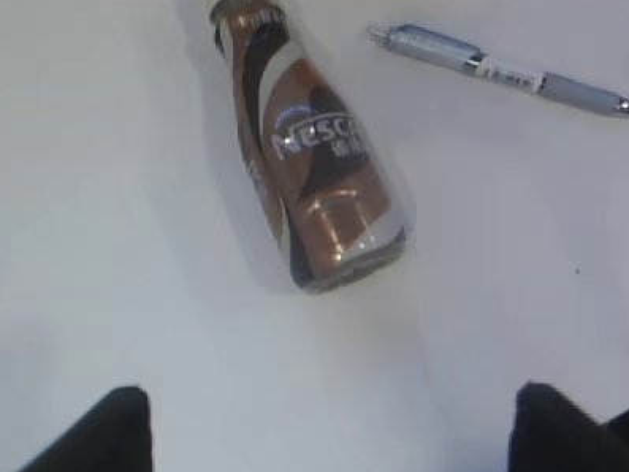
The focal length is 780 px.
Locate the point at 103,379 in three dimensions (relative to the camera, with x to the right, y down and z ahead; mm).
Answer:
(-106, 72, 392)

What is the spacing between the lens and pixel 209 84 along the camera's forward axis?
0.415 m

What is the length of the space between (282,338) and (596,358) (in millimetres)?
157

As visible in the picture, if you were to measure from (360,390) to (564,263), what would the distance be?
0.401 feet

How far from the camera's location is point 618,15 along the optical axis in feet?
1.367

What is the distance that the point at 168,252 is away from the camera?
40.1 centimetres

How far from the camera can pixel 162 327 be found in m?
0.396

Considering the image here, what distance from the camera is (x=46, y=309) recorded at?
398 millimetres

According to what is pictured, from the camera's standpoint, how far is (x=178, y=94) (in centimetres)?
41.4

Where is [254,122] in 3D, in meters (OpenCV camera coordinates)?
(-0.028, -0.052, 0.360)

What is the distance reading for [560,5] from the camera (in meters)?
0.418

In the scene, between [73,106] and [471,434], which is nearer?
[471,434]

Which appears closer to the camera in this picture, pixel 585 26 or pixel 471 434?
pixel 471 434

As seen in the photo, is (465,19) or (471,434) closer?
(471,434)

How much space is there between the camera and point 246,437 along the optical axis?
387mm

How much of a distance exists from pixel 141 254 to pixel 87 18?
132mm

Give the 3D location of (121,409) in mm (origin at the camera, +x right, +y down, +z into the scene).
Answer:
(-27, 24, 108)

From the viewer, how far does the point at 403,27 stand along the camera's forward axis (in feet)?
1.349

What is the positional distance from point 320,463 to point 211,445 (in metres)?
0.055

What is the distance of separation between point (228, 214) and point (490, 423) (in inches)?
6.63

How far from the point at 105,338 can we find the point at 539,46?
0.894ft
